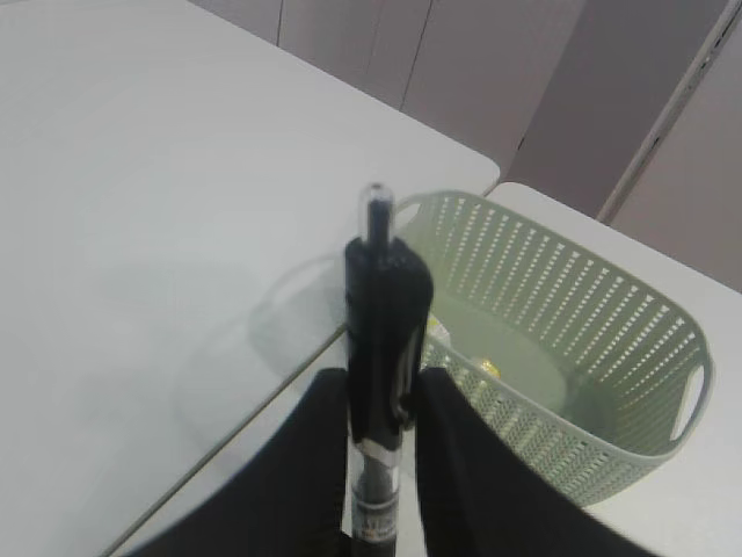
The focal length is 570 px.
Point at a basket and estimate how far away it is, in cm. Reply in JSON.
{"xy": [596, 354], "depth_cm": 42.9}
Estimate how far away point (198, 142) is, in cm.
57.5
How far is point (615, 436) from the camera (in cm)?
39.3
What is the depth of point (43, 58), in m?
0.631
